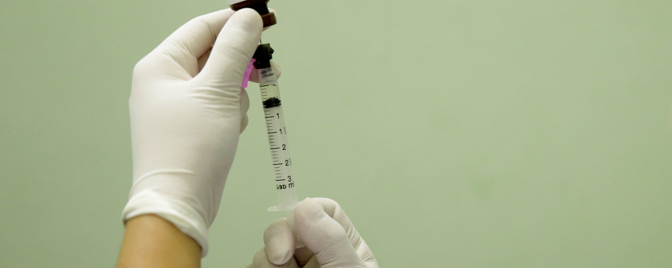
Operator: From where this photo was taken, how far away is the syringe at (275, 134)? No need to be exact.
Robot: About 0.35m.
Operator: How wide does the syringe at (275, 134) measure? No need to be exact.
Robot: About 0.01m, judging by the image.
Operator: The syringe at (275, 134) — real length? No need to be exact.
Robot: About 0.12m, I think.
Operator: Give an estimate of the distance between the syringe at (275, 134) and the white latex glove at (191, 120). No need to be exact.
Robot: About 0.05m apart.
